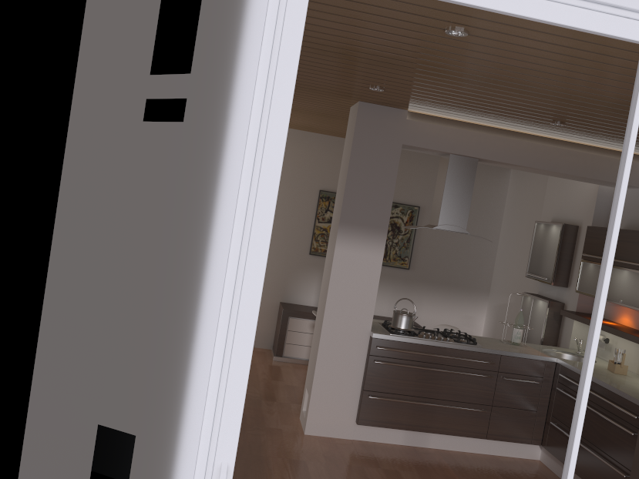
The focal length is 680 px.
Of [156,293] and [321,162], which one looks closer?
[156,293]

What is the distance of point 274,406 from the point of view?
6107 mm

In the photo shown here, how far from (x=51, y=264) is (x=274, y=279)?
652cm

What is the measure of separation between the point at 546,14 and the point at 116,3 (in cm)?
121

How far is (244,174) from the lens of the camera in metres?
1.89

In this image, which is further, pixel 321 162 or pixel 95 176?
pixel 321 162

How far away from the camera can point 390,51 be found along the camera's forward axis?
11.8 feet

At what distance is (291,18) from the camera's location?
190cm

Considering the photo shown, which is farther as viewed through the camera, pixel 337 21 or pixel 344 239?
pixel 344 239

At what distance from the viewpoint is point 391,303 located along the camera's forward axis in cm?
855

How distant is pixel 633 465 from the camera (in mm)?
4397

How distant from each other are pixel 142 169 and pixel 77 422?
71cm

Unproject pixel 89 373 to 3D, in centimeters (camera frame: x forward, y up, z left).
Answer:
(187, -36, 63)

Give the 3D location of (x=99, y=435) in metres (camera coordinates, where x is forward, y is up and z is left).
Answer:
(1.88, -0.54, 0.60)

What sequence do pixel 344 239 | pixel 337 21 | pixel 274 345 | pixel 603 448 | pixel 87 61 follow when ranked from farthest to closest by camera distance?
pixel 274 345 > pixel 344 239 > pixel 603 448 > pixel 337 21 > pixel 87 61

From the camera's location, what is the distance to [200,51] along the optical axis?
1847 mm

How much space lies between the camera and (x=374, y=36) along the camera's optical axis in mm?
3351

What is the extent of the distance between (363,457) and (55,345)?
3772mm

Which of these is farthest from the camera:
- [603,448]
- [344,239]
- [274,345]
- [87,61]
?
[274,345]

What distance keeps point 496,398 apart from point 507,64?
3.12m

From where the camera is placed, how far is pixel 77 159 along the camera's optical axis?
1.83m

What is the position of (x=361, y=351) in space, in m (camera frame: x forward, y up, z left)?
(5.52, -0.91, -0.34)

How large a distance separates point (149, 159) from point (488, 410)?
449 centimetres
